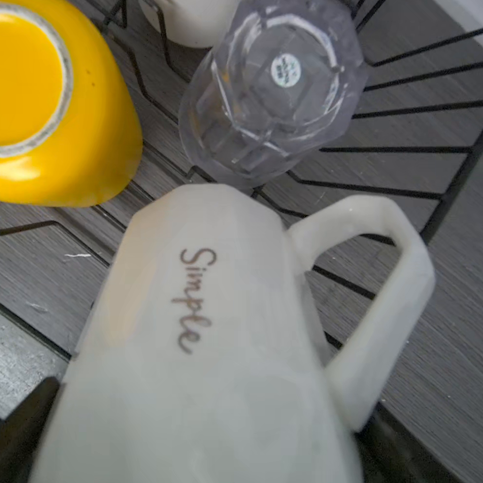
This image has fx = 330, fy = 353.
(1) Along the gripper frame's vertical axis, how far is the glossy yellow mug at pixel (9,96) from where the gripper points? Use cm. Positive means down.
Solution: -6.9
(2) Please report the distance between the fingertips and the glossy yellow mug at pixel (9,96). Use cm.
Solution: 10.8
